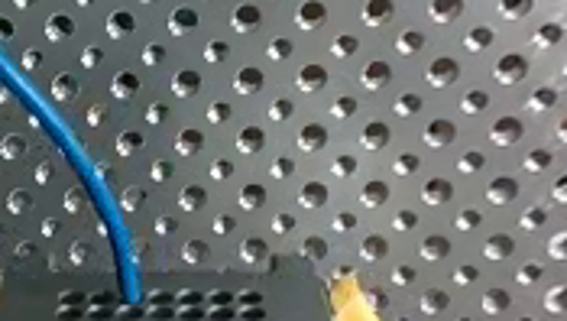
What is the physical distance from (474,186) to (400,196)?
0.024m

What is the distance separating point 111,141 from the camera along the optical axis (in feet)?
1.056

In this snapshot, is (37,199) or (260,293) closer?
(260,293)

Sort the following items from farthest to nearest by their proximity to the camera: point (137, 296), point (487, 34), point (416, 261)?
point (416, 261), point (487, 34), point (137, 296)

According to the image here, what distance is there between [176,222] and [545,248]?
0.122 meters

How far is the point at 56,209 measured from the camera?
12.99 inches

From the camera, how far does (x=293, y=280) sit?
12.4cm

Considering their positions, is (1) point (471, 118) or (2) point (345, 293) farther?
(1) point (471, 118)

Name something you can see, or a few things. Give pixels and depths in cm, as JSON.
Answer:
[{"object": "table", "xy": [500, 85], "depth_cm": 31.9}]

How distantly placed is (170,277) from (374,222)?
0.216m

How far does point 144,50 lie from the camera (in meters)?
0.312

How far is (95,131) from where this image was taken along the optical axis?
321 mm

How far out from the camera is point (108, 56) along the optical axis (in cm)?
31.2

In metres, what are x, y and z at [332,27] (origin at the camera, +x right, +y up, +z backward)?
(0.015, 0.041, -0.311)

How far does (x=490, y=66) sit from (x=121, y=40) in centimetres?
11.6

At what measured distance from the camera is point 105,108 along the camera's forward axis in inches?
12.64

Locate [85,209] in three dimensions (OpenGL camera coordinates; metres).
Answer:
(-0.068, -0.017, -0.330)

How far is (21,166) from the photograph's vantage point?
0.324 meters
